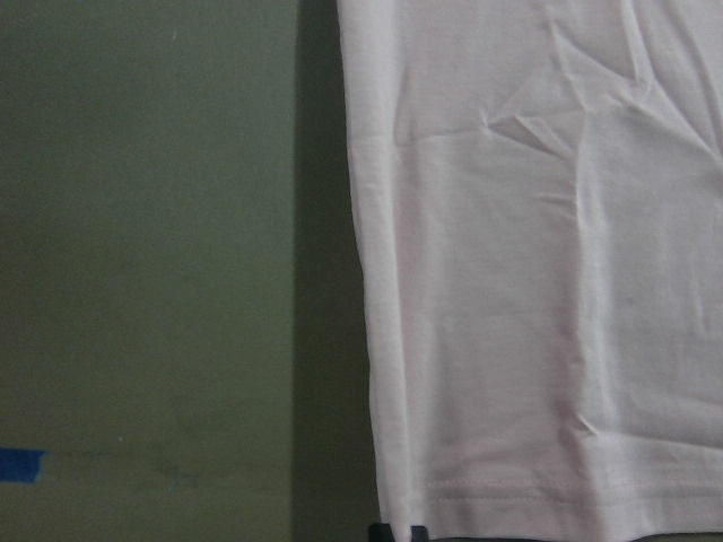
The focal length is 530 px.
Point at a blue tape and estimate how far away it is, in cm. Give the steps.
Position in the image: (18, 463)
Endpoints: (20, 482), (22, 450)
Size in pixels = √((22 − 20)² + (482 − 450)²) = 32 px
Actual size ≈ 1.0 cm
Depth = focal length × actual size ÷ size in pixels = 530 × 1.0 ÷ 32 = 16.6 cm
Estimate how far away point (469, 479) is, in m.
0.19
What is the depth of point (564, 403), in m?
0.19
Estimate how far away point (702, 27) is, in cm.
21.0
